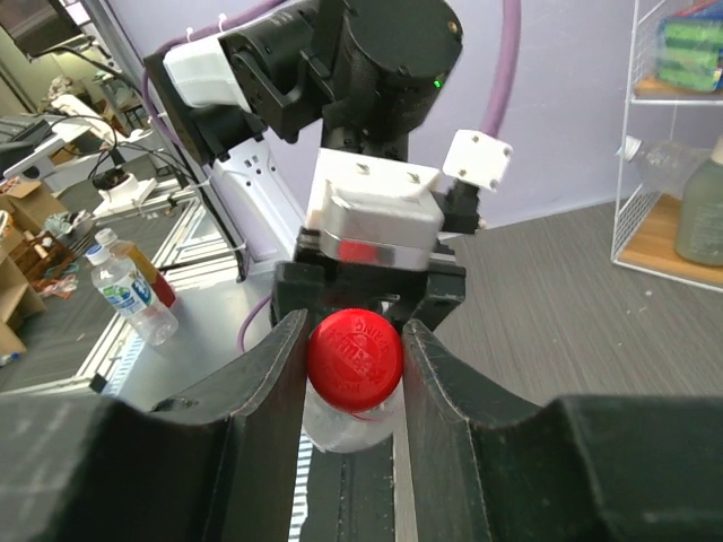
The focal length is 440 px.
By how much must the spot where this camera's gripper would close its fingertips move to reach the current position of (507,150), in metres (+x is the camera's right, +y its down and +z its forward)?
(0.057, -0.063, 0.017)

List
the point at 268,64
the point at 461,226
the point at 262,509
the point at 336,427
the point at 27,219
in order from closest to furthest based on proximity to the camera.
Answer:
the point at 262,509, the point at 461,226, the point at 336,427, the point at 268,64, the point at 27,219

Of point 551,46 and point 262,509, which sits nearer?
point 262,509

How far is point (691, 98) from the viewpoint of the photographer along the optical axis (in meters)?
0.45

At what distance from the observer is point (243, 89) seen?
0.954ft

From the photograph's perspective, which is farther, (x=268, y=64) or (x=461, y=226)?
(x=268, y=64)

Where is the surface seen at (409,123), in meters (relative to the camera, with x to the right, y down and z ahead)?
(0.023, -0.074, 0.221)

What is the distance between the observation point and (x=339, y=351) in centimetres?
13.2

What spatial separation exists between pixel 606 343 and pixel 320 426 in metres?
0.45

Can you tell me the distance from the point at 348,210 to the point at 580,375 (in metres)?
0.47

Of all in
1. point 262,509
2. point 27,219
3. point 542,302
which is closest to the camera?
point 262,509

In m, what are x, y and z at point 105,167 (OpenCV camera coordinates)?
(-0.424, -0.169, 0.721)

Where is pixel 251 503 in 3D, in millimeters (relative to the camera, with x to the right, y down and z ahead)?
(-18, 38, 72)

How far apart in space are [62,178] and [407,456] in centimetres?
67.8

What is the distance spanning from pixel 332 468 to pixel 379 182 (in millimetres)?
443

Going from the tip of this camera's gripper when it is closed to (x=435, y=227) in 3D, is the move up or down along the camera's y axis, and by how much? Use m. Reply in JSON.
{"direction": "up", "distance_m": 0.033}

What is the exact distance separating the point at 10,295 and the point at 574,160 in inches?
119.34

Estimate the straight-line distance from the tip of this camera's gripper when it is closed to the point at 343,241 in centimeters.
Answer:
3.0

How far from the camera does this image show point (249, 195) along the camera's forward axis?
19.82 inches

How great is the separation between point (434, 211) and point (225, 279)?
797 millimetres

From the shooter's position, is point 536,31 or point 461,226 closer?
point 461,226

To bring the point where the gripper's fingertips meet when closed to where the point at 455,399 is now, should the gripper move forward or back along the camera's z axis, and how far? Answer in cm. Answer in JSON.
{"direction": "back", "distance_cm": 7.2}

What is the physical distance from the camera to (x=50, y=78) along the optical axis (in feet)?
16.03

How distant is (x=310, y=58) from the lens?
0.24m

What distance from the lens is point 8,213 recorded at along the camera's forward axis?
3.09 metres

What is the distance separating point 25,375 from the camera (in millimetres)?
2268

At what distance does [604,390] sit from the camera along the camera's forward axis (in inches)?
19.36
